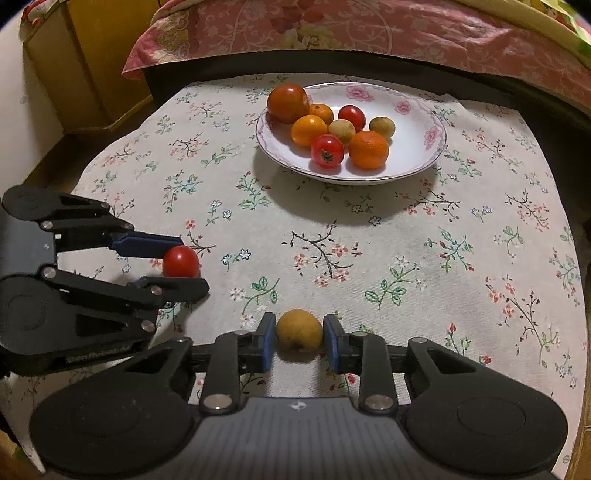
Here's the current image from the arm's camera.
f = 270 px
Does the photo show a brown fruit? Return a boolean. Answer: True
between the spot at pixel (514, 320) and the spot at pixel (467, 139) which is further from camera Answer: The spot at pixel (467, 139)
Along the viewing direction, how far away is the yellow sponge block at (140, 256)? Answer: No yellow sponge block in this image
What's the camera's distance to the spot at pixel (462, 349)? Answer: 0.149 meters
